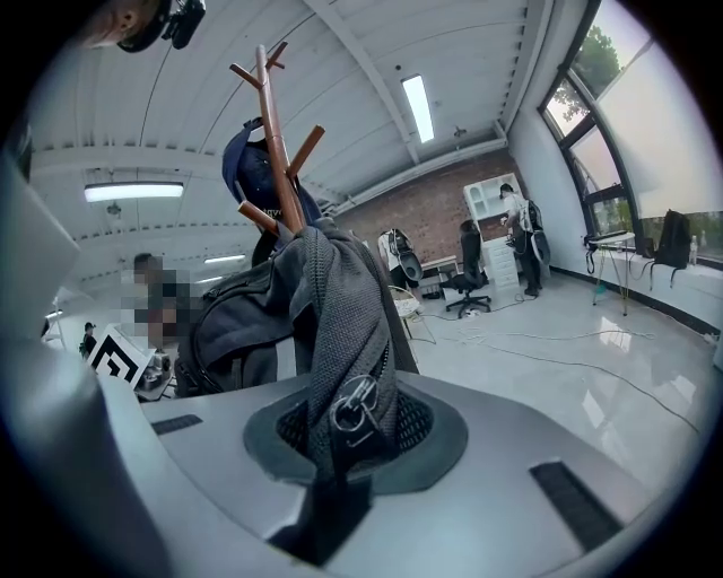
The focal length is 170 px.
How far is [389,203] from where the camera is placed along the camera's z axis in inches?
137.75

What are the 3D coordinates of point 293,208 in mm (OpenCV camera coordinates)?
(-108, -124, 246)

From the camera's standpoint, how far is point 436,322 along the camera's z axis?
2.172m

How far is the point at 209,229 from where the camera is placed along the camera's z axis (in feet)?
9.347

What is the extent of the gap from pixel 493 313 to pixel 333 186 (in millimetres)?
3584

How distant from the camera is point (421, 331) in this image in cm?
205.8

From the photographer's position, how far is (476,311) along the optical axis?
1965 millimetres

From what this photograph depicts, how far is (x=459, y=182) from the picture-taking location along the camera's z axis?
9.098ft

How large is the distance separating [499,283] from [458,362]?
194.1 cm

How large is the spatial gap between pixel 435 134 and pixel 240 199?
135.44 inches

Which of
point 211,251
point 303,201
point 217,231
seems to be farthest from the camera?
point 211,251

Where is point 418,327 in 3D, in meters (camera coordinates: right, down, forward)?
(0.763, 0.560, 2.189)

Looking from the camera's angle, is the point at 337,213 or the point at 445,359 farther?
the point at 337,213

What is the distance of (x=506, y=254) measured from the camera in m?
2.208

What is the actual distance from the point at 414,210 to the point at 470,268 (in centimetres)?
198.2

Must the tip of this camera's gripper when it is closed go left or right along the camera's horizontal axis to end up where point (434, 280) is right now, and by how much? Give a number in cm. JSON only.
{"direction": "right", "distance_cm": 140.3}

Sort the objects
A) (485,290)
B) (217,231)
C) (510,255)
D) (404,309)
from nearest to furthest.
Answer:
1. (404,309)
2. (510,255)
3. (485,290)
4. (217,231)

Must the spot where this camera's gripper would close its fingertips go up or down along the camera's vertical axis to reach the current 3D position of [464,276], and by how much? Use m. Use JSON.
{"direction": "up", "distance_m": 0.179}

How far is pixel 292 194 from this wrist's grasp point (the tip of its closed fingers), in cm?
27.1

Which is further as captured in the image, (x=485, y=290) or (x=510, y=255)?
(x=485, y=290)

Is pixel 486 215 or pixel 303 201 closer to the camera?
pixel 303 201

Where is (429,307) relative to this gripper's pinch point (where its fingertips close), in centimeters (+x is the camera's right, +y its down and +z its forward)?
(119.0, 31.9, 272.4)

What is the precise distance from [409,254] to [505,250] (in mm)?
1608

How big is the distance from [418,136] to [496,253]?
2296 millimetres

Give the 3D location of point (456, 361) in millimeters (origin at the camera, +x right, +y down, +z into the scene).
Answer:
(804, 638, 1263)

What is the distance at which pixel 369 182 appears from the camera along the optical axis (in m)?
3.461

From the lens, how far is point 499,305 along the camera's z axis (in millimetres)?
1894
